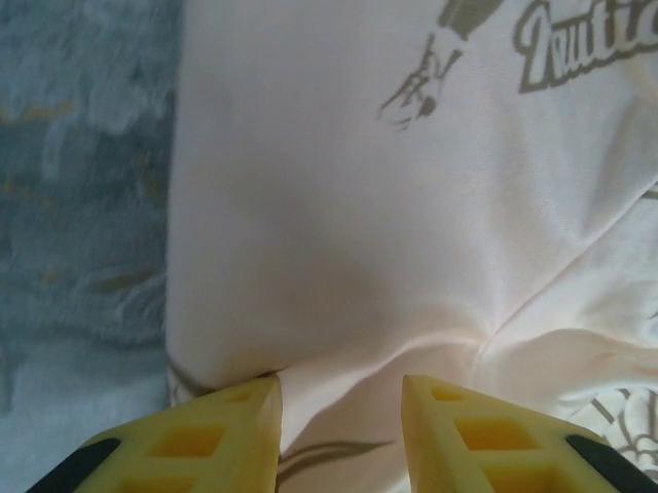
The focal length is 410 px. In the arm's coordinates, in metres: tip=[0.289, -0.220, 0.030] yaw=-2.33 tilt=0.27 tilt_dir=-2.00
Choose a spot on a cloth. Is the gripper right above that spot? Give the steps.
Cloth: pixel (412, 182)
Spot straight below the gripper: (327, 366)
Offset right in the image ≈ 0.023 m
Offset up in the image ≈ 0.045 m
Image right, in the arm's axes = (cos(yaw), sin(yaw)) = (cos(-2.33), sin(-2.33)) = (-0.688, -0.725)
Image up, in the arm's axes = (-sin(yaw), cos(yaw)) = (0.725, -0.688)
Move = offset right * image right + offset up * image up = 0.023 * (-0.688, -0.725) + 0.045 * (0.725, -0.688) = (0.017, -0.048) m
New position = tip + move = (0.289, -0.220) + (0.017, -0.048) = (0.306, -0.268) m
Length of the move = sqrt(0.017^2 + (-0.048)^2) = 0.051 m
Lined up (within 0.02 m)? 0.051 >= 0.02, so no
